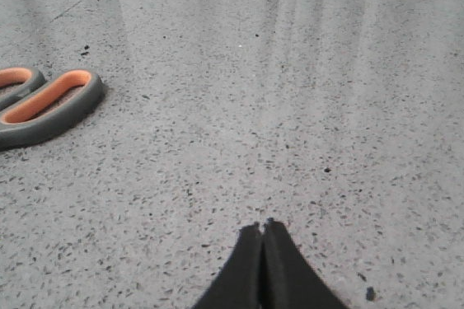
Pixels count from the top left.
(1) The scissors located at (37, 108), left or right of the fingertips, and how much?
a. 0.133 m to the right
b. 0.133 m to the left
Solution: b. 0.133 m to the left
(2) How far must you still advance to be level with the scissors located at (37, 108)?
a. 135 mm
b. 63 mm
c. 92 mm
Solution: a. 135 mm
